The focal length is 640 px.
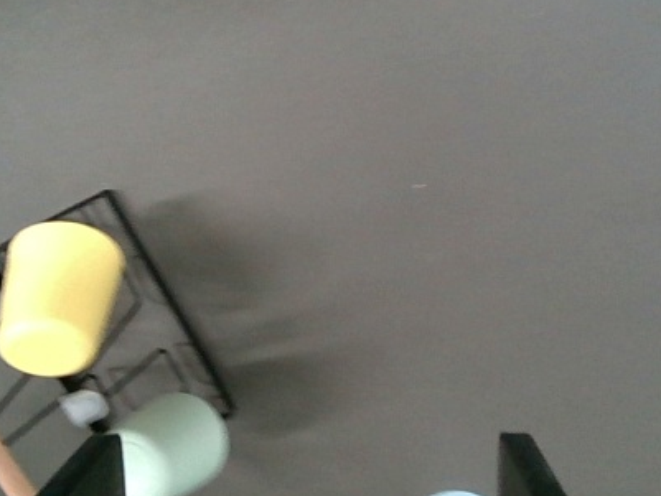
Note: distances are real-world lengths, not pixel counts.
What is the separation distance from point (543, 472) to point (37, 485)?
2.078ft

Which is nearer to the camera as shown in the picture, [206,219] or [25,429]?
[206,219]

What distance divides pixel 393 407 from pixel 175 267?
0.750 feet

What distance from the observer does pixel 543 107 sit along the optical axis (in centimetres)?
47.9

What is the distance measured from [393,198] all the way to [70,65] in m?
0.275

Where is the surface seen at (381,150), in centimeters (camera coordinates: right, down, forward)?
(4.0, -7.6, 49.9)

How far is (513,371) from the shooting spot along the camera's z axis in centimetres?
55.4

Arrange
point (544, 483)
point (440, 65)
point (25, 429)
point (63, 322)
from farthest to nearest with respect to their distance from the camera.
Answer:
point (25, 429) → point (440, 65) → point (63, 322) → point (544, 483)

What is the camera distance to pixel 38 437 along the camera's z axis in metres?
0.616

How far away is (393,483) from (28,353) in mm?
352

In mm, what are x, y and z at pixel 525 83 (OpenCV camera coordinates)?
(146, -124, 474)

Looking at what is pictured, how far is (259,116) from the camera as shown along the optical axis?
0.498 metres

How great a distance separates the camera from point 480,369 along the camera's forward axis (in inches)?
21.88

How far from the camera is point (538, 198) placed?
50.2 cm

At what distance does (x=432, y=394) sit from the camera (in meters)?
0.567

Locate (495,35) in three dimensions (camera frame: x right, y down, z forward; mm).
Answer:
(122, -157, 464)

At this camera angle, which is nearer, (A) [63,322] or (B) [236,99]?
(A) [63,322]

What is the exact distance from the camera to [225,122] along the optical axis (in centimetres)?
50.2

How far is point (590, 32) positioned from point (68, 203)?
434mm

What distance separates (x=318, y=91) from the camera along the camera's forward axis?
488 millimetres

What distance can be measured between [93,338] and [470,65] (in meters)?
0.330

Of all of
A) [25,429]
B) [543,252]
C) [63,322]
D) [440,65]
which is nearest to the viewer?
[63,322]

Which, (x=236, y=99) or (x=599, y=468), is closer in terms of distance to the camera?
(x=236, y=99)
